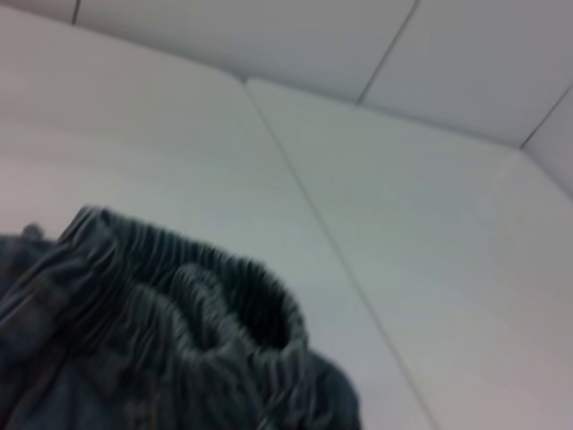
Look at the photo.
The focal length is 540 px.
Pixel x=173, y=21 — depth? Use centimetres. 56.7 cm.
Is pixel x=558, y=346 further back in the scene than pixel x=21, y=369? True or false? True.
What's the depth of pixel x=101, y=374 in this frame? Use centimetres. 26.1 cm.
Has pixel x=19, y=158 got more than 50 cm of space between it and the camera? True or false? False.
